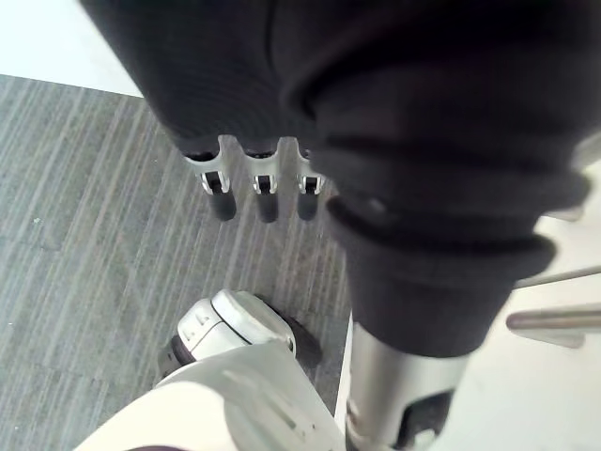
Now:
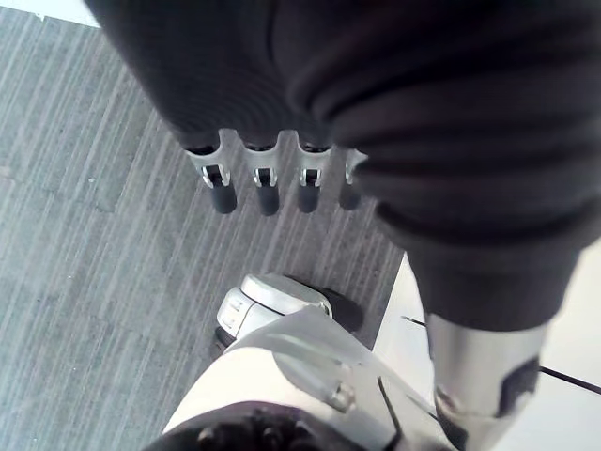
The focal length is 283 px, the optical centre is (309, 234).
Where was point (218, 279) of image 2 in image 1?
[176, 306]
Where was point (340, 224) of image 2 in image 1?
[296, 237]
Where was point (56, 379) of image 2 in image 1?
out of view
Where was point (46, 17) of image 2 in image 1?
out of view
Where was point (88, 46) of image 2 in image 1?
[34, 97]
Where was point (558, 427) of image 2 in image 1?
hidden
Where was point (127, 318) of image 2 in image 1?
[76, 362]
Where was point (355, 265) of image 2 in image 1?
[314, 274]
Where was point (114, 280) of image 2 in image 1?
[60, 322]
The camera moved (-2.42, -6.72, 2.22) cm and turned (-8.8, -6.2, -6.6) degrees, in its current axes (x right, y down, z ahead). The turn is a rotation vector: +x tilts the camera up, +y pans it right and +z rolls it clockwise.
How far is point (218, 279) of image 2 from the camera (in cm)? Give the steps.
Match in image 1: (176, 306)
Lens distortion: small
Without the rotation = (176, 306) rotated by (8.8, 6.2, 6.6) degrees = (210, 246)
Shift in y = 246 - 279 = -33 px
Pixels from centre = 246 - 234 = 12 px
Depth = (focal length * move down - pixels from centre * move ahead) / shift = (283 * (-6.72) - 12 * 2.22) / (-33) = (-1901.76 - 26.64) / (-33) = -1928.4 / (-33) = 58.4 cm
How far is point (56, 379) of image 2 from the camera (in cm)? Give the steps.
Match in image 1: out of view, so can't triangulate
Depth ≈ 59.4 cm
